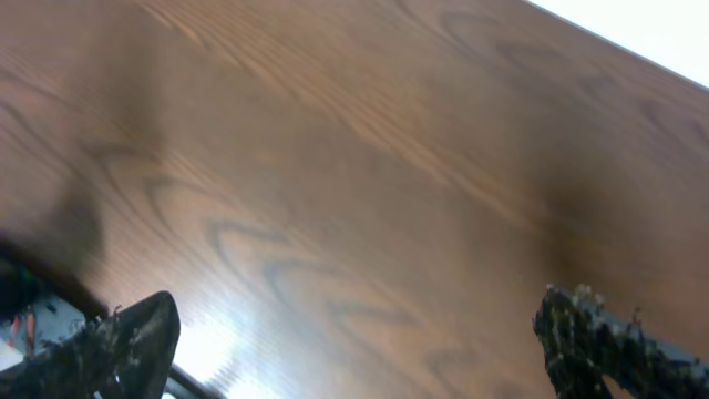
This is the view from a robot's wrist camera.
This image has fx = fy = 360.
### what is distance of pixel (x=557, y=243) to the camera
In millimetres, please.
roughly 486mm

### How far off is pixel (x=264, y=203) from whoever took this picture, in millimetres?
roughly 493mm

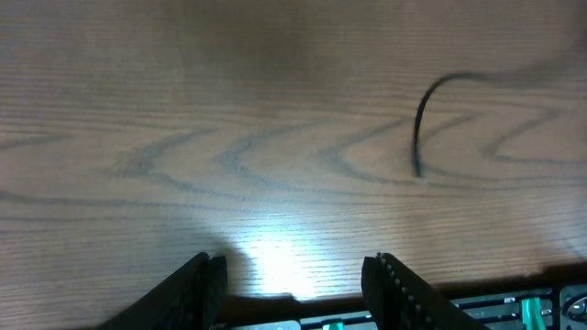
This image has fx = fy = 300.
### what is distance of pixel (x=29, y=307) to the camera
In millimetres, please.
roughly 300mm

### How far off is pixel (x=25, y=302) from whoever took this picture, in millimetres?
roughly 300mm

